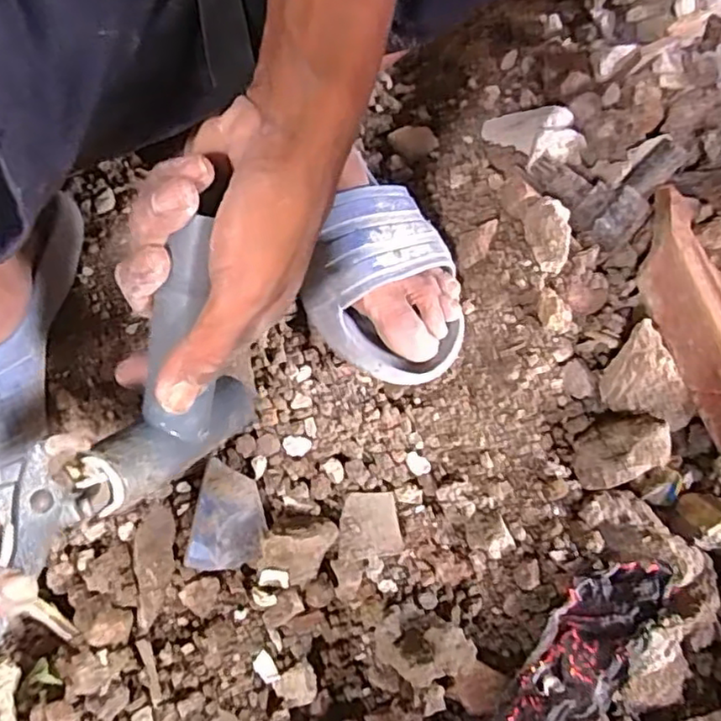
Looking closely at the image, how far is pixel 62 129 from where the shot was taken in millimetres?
244

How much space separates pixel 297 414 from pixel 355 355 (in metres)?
0.056

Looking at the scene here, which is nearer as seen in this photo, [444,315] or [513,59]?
[444,315]

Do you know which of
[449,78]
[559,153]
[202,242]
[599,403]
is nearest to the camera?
[202,242]

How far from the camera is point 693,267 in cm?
40.8

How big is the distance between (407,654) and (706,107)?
444mm

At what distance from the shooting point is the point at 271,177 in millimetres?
244

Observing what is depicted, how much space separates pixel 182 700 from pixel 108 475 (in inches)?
6.05

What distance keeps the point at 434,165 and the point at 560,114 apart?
0.111 metres

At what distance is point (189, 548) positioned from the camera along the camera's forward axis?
0.374 meters

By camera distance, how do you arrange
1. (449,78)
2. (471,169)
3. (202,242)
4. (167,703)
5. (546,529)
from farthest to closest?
1. (449,78)
2. (471,169)
3. (546,529)
4. (167,703)
5. (202,242)

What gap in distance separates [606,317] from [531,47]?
0.273 m

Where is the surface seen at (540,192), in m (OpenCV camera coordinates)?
(0.130, -0.122, 0.454)

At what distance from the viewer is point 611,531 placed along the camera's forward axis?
0.381m

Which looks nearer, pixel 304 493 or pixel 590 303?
pixel 304 493

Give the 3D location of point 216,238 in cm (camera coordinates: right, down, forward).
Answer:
(-5.8, -4.9, 25.4)

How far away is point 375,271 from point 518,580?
20.6 cm

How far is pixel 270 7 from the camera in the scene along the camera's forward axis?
0.270 meters

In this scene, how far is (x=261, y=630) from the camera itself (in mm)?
365

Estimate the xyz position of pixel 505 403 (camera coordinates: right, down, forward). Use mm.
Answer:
(96, 29, 414)

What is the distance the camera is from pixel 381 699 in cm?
36.4

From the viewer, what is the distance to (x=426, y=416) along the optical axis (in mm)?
421

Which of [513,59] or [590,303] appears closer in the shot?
[590,303]
